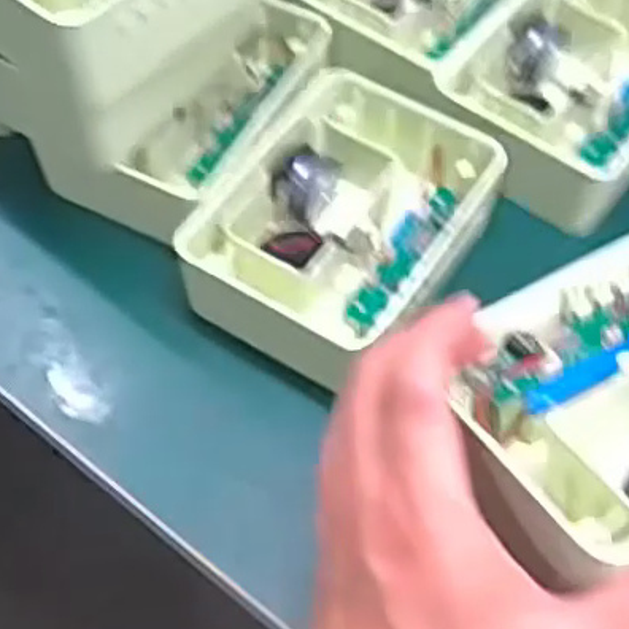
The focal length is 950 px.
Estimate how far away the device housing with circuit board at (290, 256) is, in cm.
46.9
